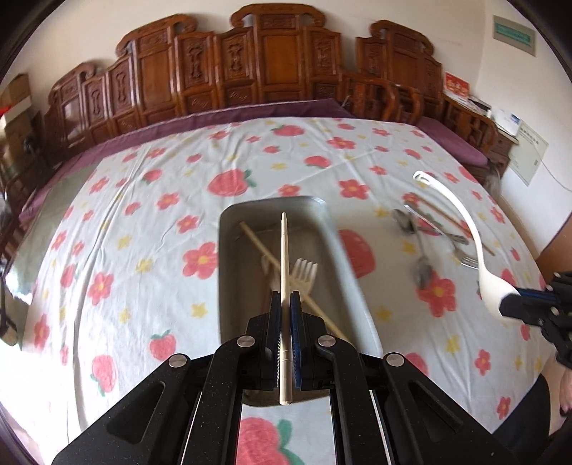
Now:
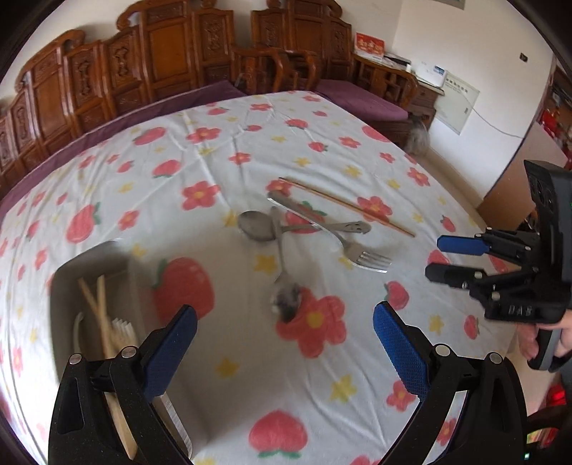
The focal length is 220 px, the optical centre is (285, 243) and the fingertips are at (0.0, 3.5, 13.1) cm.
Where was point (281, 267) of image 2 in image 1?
[421, 253]
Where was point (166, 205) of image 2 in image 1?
[325, 189]
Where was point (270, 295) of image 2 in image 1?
[413, 269]
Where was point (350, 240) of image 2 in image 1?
[457, 247]
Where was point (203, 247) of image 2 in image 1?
[362, 226]
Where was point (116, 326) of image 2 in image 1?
[299, 264]
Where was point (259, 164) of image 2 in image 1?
[393, 179]
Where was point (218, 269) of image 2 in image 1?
[377, 244]
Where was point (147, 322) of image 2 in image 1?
[349, 265]
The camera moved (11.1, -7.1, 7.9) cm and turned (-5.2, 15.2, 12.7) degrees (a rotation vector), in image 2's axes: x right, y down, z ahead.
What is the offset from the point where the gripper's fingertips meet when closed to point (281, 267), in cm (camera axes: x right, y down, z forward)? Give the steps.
In image 1: (421, 253)
Lens distortion: too large to triangulate
Estimated depth ≈ 22.9 cm
Right of the camera = (x - centre x) × depth / focal length = (281 - 285) × 22.9 / 220 = -0.4 cm
Down from the camera = (y - centre y) × depth / focal length = (267 - 243) × 22.9 / 220 = 2.5 cm
Offset = (right, down, depth) - fingertips = (-0.4, 2.5, 22.9) - (0.0, 3.5, 13.1) = (-0.4, -1.0, 9.8) cm
Is that point where the fingertips would close? no
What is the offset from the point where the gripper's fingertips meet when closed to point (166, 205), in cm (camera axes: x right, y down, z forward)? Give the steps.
In image 1: (325, 189)
Lens distortion: too large to triangulate
Estimated depth ≈ 26.3 cm
Right of the camera ≈ -16.1 cm
Down from the camera ≈ -5.1 cm
Offset = (right, down, depth) - fingertips = (-16.1, -5.1, 26.3) - (0.0, 3.5, 13.1) = (-16.1, -8.6, 13.2) cm
Is that point where the fingertips would close? no
